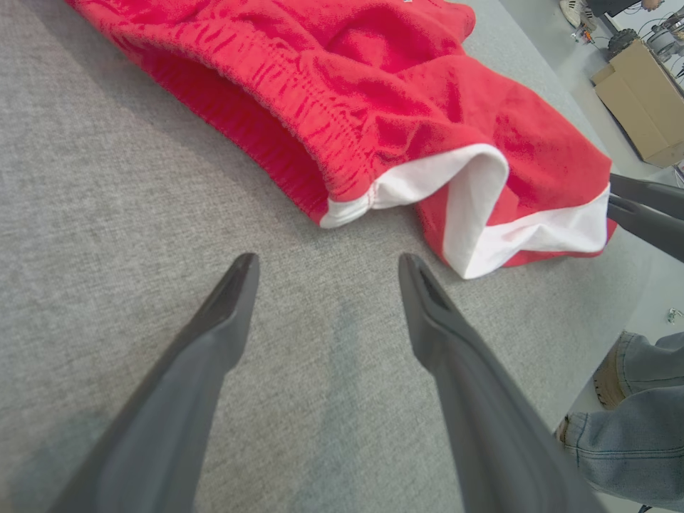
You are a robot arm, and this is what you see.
Query: Q: distance between the cardboard box seen at (649, 103) and point (325, 256)? A rough figure will do.
Result: 2.56 metres
Query: Which of the cardboard box seen at (649, 103) and point (381, 18) is the camera farther from?
Result: the cardboard box seen at (649, 103)
Query: please estimate depth for point (567, 491)
A rough figure will do.
Result: 0.05 metres
Query: How much further away from here is point (385, 440) than point (52, 246)? A rough figure will do.
Result: 0.04 metres
